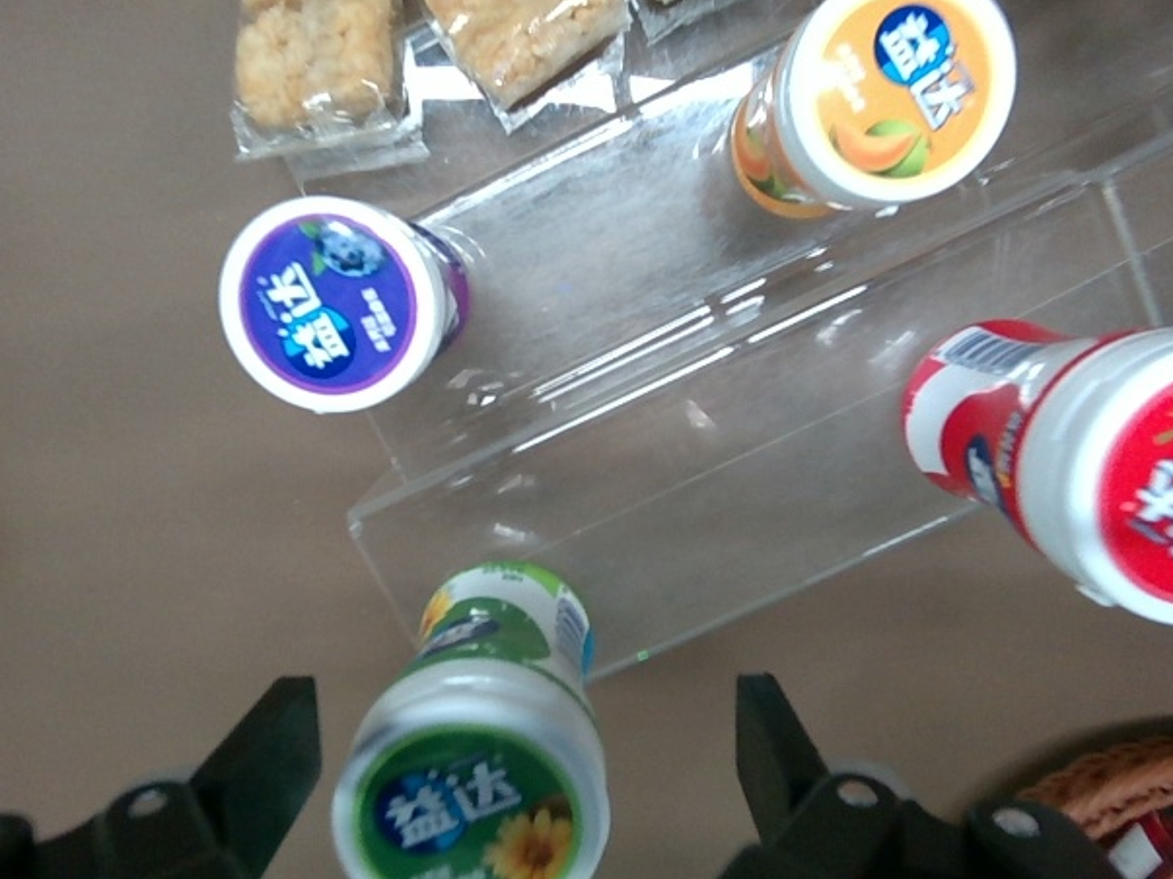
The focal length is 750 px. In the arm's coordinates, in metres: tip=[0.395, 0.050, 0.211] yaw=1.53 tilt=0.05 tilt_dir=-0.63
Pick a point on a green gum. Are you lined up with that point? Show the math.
Green gum: pixel (471, 778)
Spot straight below the gripper: (533, 686)
Gap right in the picture ≈ -0.012 m
Gap up in the picture ≈ -0.012 m
Picture right, in the arm's axes = (cos(yaw), sin(yaw)) = (cos(1.53), sin(1.53)) = (0.041, 0.999)
Picture up, in the arm's axes = (-sin(yaw), cos(yaw)) = (-0.999, 0.041)
Move = gap right × picture right + gap up × picture up = -0.012 × (0.041, 0.999) + (-0.012) × (-0.999, 0.041) = (0.011, -0.012) m
Goal = tip + move = (0.395, 0.050) + (0.011, -0.012) = (0.406, 0.038) m
Distance to move = √(0.011² + (-0.012)²) = 0.016 m
Lined up (within 0.02 m)? 0.016 < 0.02, so yes
